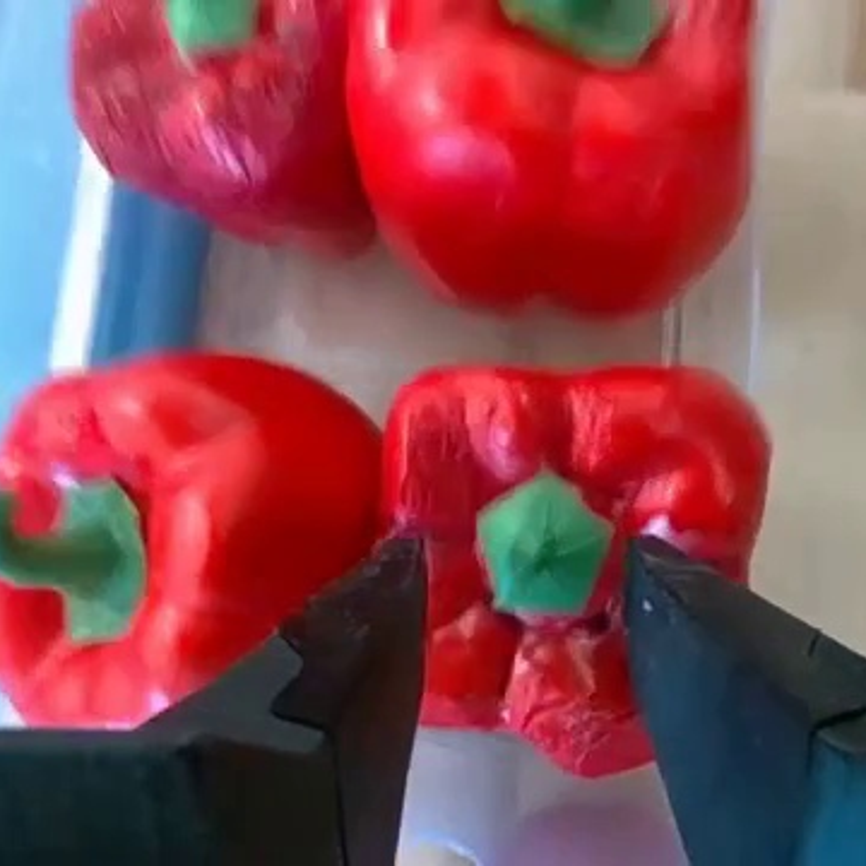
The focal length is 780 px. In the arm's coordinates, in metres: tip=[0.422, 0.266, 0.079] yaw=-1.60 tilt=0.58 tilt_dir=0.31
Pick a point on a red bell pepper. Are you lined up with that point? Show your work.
Red bell pepper: pixel (583, 542)
Spot straight below the gripper: (534, 575)
Offset right in the image ≈ 0.007 m
Offset up in the image ≈ 0.004 m
Image right, in the arm's axes = (cos(yaw), sin(yaw)) = (cos(-1.60), sin(-1.60)) = (-0.029, -1.000)
Image up, in the arm's axes = (-sin(yaw), cos(yaw)) = (1.000, -0.029)
Move = offset right × image right + offset up × image up = 0.007 × (-0.029, -1.000) + 0.004 × (1.000, -0.029) = (0.004, -0.007) m
New position = tip + move = (0.422, 0.266) + (0.004, -0.007) = (0.426, 0.259) m
Distance to move = √(0.004² + (-0.007)²) = 0.008 m
Lined up (within 0.02 m)? 0.008 < 0.02, so yes
